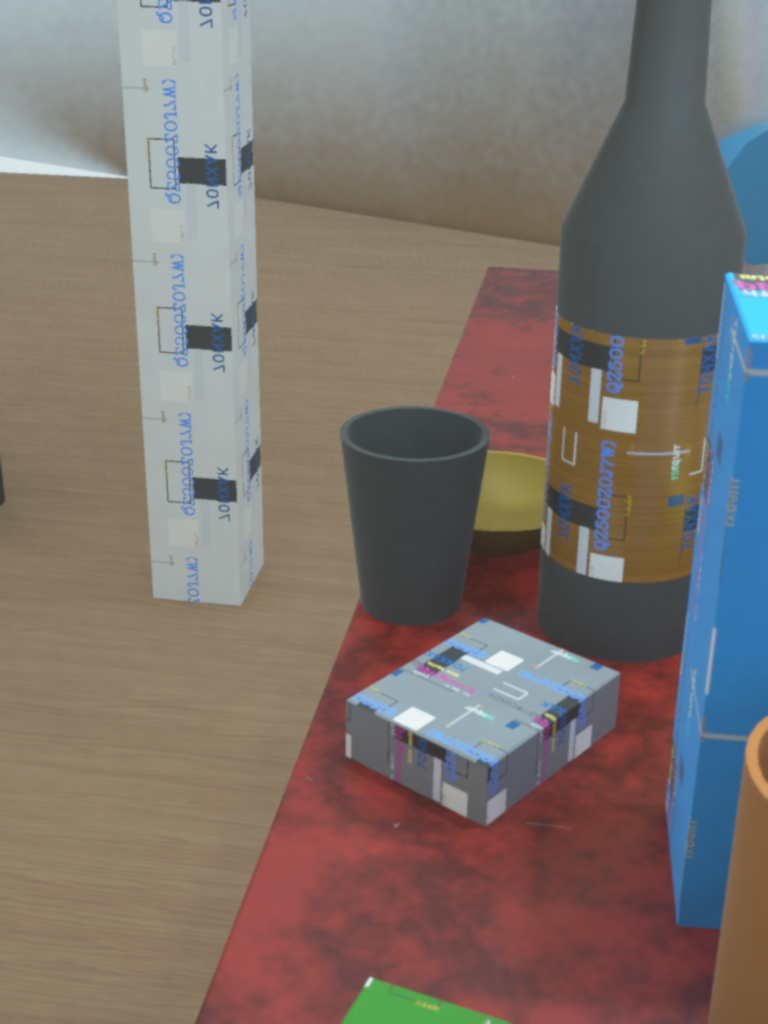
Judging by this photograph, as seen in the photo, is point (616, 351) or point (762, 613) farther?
point (616, 351)

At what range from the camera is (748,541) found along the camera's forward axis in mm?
426

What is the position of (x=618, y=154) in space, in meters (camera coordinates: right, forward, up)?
(0.093, 0.575, 0.142)

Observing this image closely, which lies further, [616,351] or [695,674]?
[616,351]

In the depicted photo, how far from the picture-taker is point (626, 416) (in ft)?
1.962

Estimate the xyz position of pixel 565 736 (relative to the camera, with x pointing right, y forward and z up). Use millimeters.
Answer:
(71, 564, -87)

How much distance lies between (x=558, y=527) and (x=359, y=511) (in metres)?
0.090

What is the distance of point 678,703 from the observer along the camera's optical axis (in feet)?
1.723

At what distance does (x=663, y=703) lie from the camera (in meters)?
0.615

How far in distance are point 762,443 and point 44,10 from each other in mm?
5142

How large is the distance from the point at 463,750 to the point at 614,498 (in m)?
0.141

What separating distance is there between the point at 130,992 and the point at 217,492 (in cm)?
86.0

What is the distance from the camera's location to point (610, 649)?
644 millimetres

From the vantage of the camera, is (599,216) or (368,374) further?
(368,374)

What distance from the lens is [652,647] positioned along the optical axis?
25.33 inches

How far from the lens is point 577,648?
0.651 metres

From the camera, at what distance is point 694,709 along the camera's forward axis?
476 millimetres
